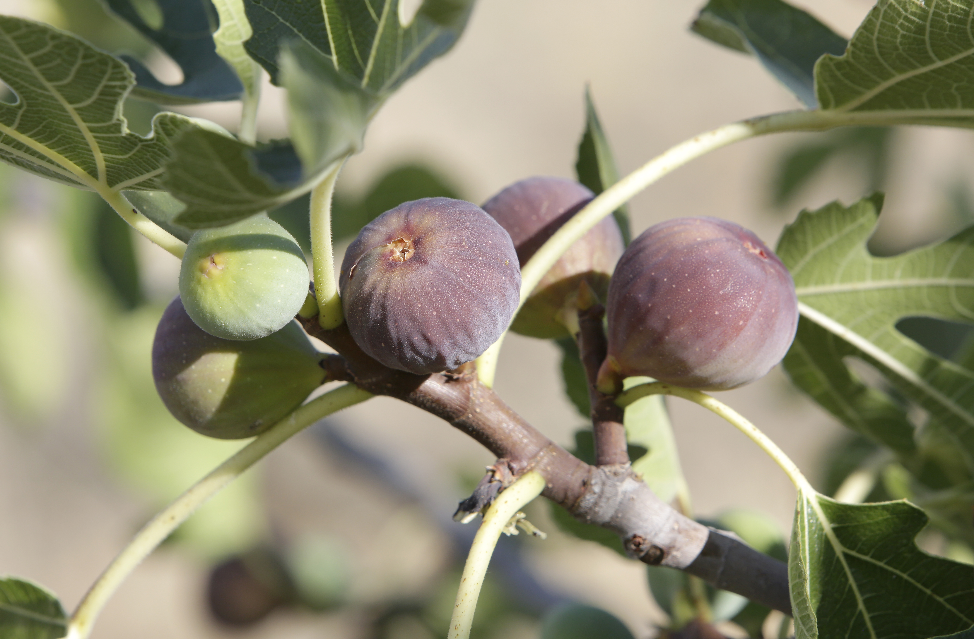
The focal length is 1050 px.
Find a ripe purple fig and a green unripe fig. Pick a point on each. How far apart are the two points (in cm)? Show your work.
Ripe purple fig: at (697, 307), depth: about 26.2 cm
Green unripe fig: at (232, 375), depth: about 27.2 cm
Gap across the image: about 12.0 cm
Depth gap = 27.2 - 26.2 = 1.0 cm
Distance = sqrt(gap across the image^2 + depth gap^2) = sqrt(12.0^2 + 1.0^2) = 12.0 cm
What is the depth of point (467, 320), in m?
0.24
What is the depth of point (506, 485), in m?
0.27
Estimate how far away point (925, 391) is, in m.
0.36
